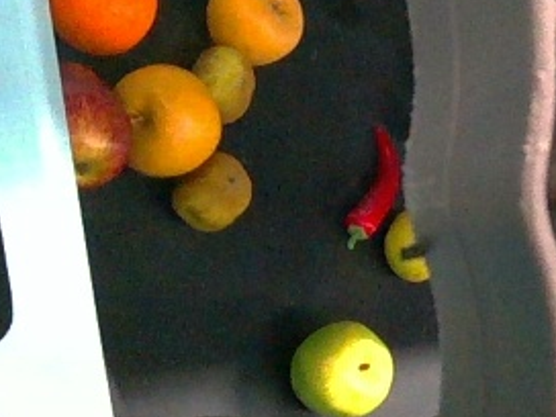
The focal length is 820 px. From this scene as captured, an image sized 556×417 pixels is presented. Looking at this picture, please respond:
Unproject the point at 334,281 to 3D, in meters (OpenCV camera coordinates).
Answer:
(0.051, 0.065, 0.729)

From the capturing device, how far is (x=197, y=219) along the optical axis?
24.81 inches

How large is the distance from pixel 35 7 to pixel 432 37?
18.4cm

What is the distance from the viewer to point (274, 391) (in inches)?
25.47

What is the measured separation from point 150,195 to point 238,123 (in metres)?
0.118

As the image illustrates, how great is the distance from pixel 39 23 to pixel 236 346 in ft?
1.429

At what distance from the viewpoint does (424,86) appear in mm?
70

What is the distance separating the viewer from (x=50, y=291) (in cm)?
23.4

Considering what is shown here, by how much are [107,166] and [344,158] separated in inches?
11.31

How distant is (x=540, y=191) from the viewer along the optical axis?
0.060 meters

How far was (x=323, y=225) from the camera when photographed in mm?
744

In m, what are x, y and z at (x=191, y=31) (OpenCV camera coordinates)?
(-0.069, -0.146, 0.716)

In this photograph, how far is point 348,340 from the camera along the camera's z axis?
25.18 inches

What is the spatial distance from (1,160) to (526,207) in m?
0.200

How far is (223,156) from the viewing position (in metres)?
0.645

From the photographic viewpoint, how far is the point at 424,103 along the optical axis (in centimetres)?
6.9

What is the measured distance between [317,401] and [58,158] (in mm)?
440

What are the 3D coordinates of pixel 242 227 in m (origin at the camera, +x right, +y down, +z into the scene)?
(-0.027, 0.016, 0.682)
